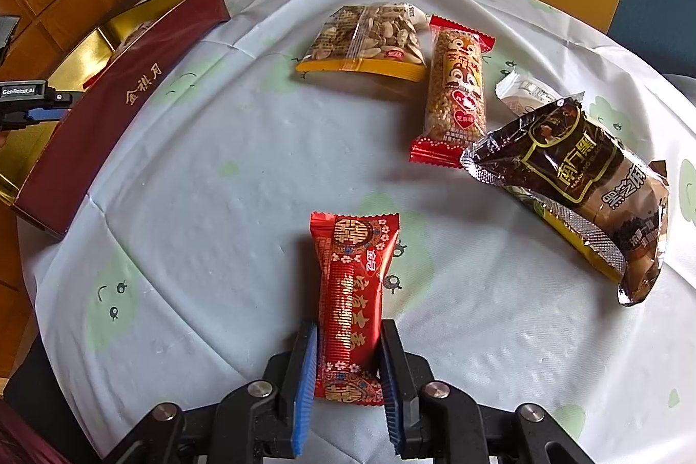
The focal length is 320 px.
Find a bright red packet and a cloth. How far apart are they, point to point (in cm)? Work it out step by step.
Bright red packet: at (354, 248), depth: about 12.2 cm
Cloth: at (184, 274), depth: about 14.2 cm
Gap in the image plane: about 8.5 cm
Depth gap = 14.2 - 12.2 = 2.0 cm
Distance = sqrt(gap in the image plane^2 + depth gap^2) = sqrt(8.5^2 + 2.0^2) = 8.7 cm
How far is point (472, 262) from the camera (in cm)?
13.1
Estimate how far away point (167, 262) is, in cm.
14.5
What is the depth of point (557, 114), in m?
0.109
